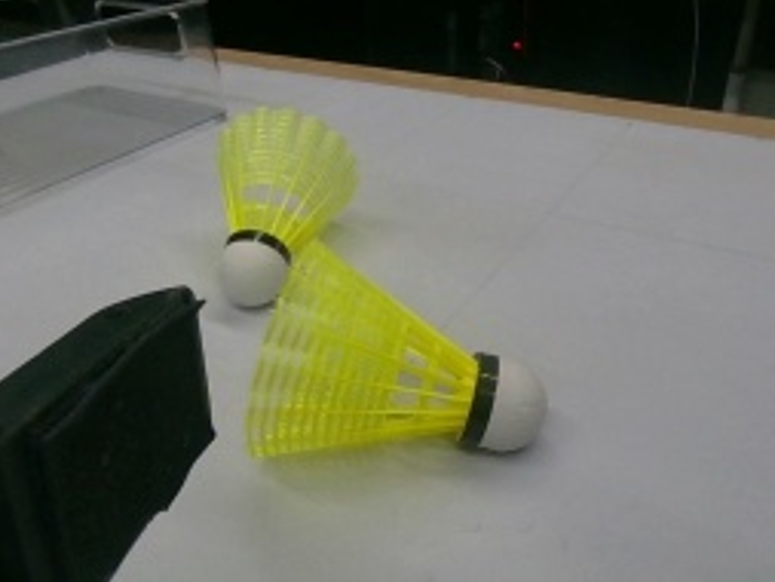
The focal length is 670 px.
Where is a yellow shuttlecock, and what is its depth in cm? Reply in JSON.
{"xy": [286, 163], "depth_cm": 27.6}
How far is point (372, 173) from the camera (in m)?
0.373
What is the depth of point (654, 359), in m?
0.237
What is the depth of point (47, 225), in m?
0.328
